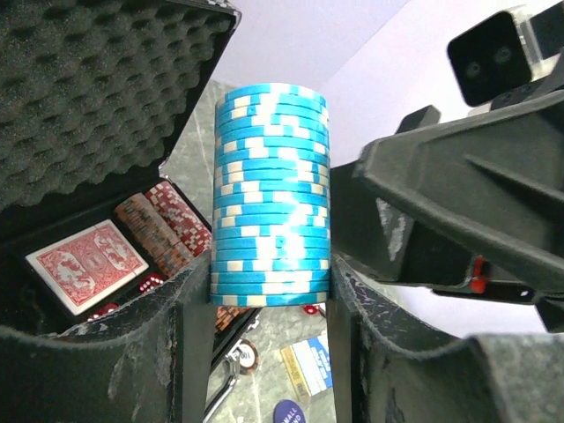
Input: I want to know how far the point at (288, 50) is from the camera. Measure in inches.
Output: Approximately 31.9 inches.
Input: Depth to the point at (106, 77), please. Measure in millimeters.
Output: The camera is 302 millimeters from the point at (106, 77).
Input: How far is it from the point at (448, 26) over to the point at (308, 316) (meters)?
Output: Just about 0.676 meters.
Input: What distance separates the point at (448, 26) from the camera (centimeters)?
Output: 79.9 centimeters from the camera.
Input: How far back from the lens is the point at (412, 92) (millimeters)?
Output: It's roughly 847 millimeters from the lens.
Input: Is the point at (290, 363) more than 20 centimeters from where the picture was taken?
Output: Yes.
